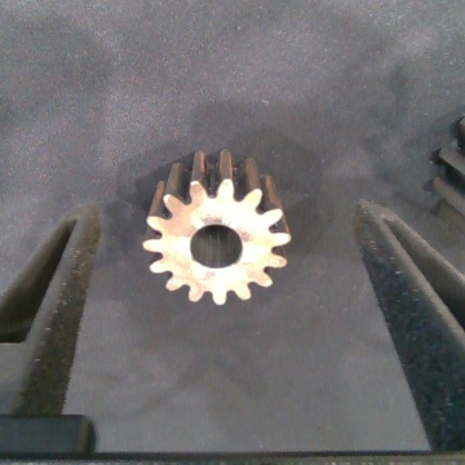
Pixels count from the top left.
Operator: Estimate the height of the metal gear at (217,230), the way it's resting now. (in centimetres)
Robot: It stands 2.7 cm high.
